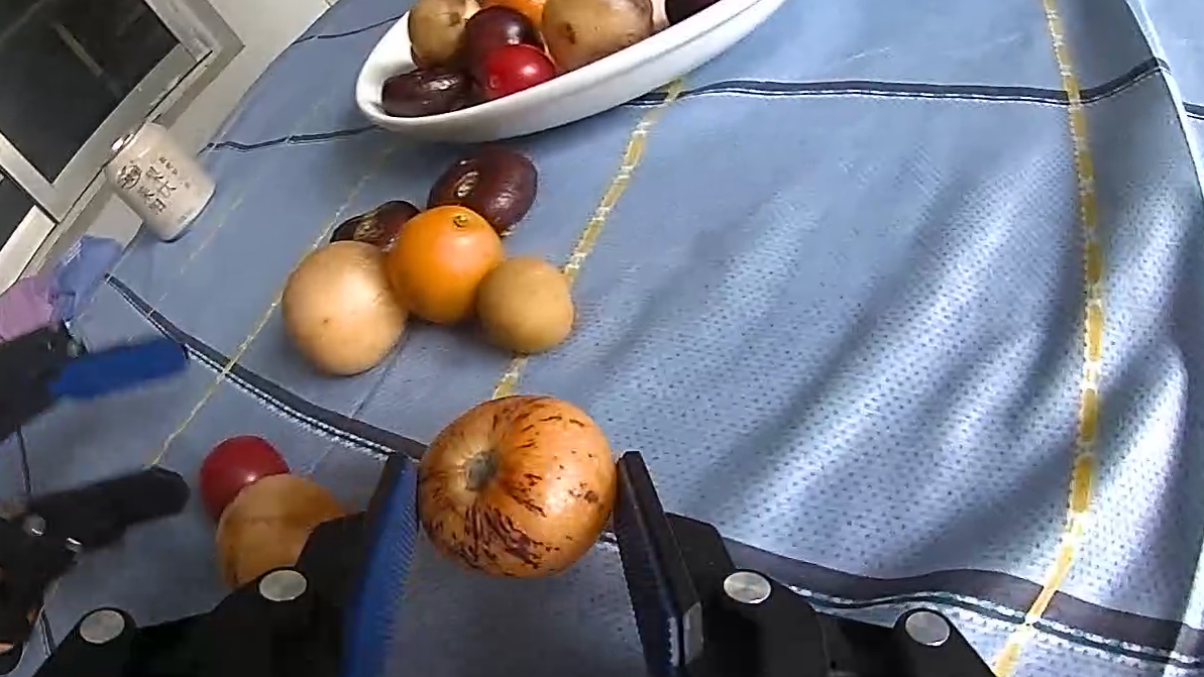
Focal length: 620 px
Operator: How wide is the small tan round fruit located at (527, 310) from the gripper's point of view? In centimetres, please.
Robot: approximately 2.7 cm
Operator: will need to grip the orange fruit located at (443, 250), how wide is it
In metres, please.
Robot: approximately 0.030 m
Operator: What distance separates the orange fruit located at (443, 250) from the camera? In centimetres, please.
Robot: approximately 18.5 cm
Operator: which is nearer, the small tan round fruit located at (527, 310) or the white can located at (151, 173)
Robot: the small tan round fruit
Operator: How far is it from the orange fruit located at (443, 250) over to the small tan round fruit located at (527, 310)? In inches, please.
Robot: approximately 1.3 in
